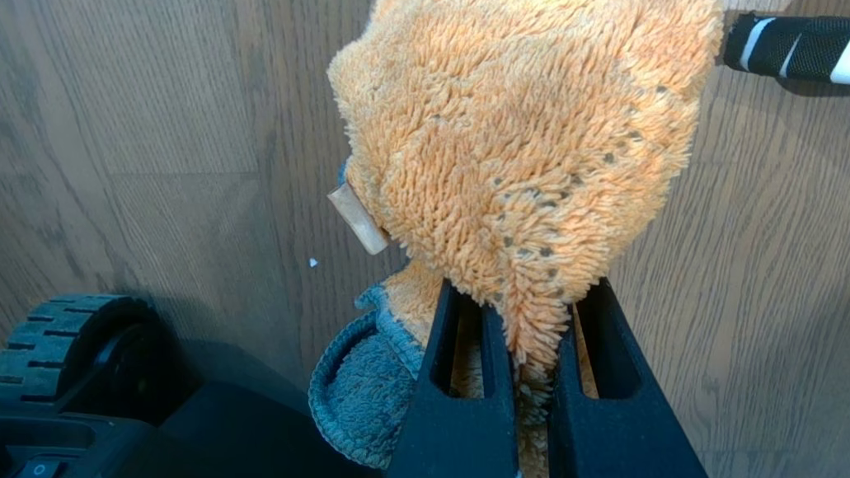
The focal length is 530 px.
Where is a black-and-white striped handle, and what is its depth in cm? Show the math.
Location: (779, 46)
Opposite edges: (793, 78), (797, 18)
Apparent size = √((797 - 793)² + (78 - 18)²) = 60 px
Physical size ≈ 3.3 cm
Depth = focal length · physical size / apparent size = 530 · 3.3 / 60 = 29.1 cm
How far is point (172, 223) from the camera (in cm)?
44.6
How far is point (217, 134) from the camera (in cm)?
41.1
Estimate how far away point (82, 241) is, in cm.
45.6
